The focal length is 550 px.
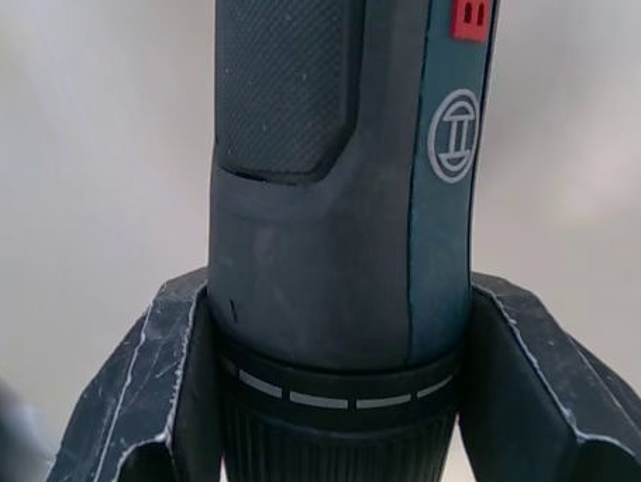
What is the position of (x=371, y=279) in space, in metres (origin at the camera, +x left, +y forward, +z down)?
(-0.006, 0.067, 0.005)

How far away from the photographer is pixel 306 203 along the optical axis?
0.066 metres

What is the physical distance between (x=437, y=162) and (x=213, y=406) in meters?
0.044

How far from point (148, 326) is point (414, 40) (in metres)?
0.048

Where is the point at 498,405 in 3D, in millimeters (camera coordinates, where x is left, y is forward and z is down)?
(-23, 74, 22)

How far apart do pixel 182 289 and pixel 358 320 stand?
0.087ft

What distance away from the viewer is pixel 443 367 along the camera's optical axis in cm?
7.7

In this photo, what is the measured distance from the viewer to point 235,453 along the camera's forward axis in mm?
83

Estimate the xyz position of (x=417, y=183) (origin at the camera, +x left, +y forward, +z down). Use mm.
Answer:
(-11, 66, -7)

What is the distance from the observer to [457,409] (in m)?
0.086

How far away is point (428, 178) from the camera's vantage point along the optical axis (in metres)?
0.067

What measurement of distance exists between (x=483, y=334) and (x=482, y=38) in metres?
0.039

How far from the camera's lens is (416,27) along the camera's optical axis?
0.200 feet

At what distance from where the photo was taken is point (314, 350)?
0.070 m

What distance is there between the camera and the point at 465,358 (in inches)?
3.29

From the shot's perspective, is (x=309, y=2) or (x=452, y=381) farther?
(x=452, y=381)

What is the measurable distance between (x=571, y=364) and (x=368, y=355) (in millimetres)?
24

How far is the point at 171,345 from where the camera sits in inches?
2.63
